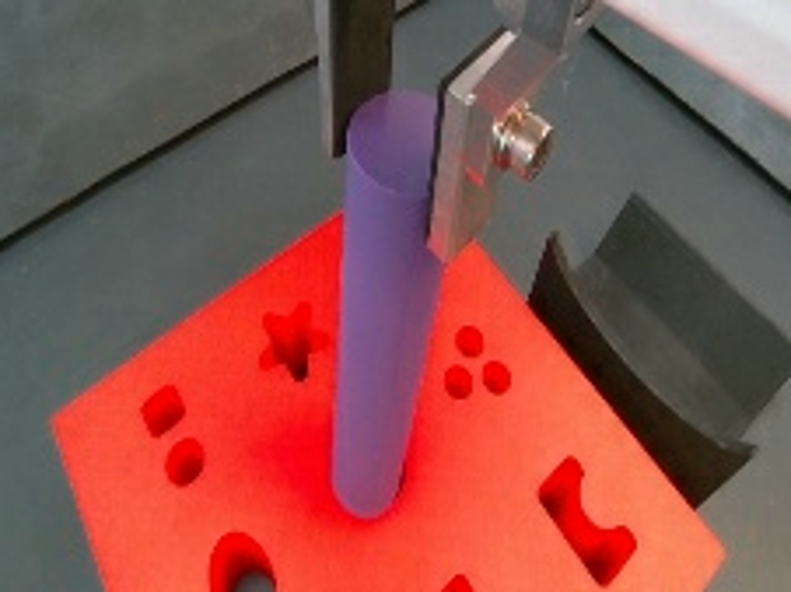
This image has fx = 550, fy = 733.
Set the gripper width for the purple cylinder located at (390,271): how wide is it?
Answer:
28 millimeters or so.
